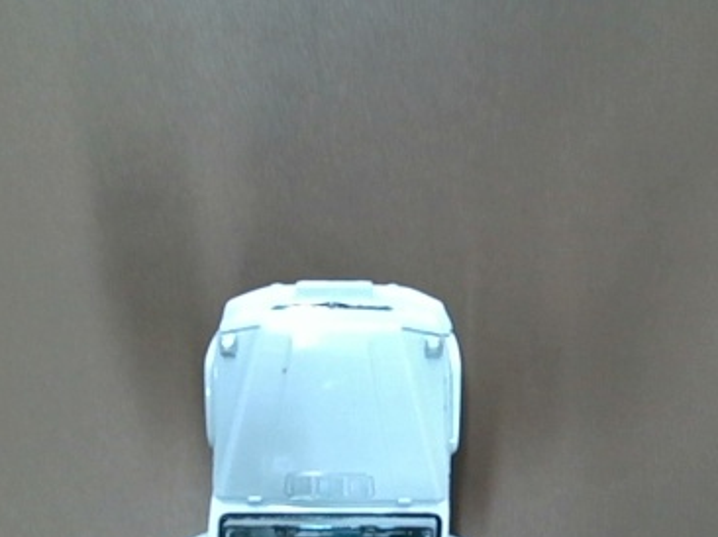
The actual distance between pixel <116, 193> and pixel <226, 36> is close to 0.04 metres.
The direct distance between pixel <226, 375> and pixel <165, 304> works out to 0.03 metres.
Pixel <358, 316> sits 0.14 metres from the camera.
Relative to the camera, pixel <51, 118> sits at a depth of 0.17 metres.
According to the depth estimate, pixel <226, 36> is 0.16 metres from the camera.
